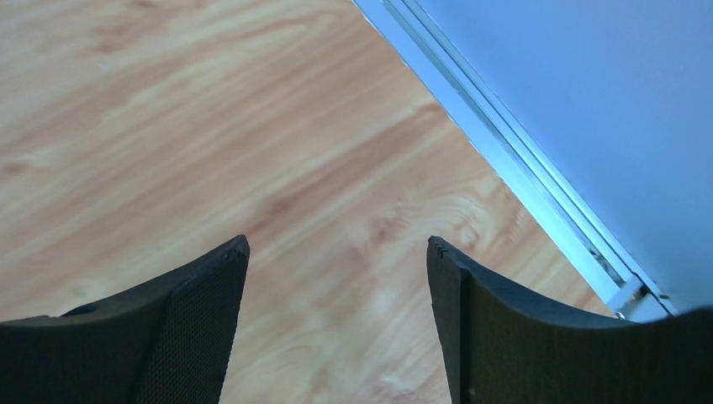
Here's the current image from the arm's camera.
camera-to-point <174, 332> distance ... 0.087 metres
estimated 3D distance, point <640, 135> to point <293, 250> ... 0.263 metres
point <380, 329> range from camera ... 0.228 metres
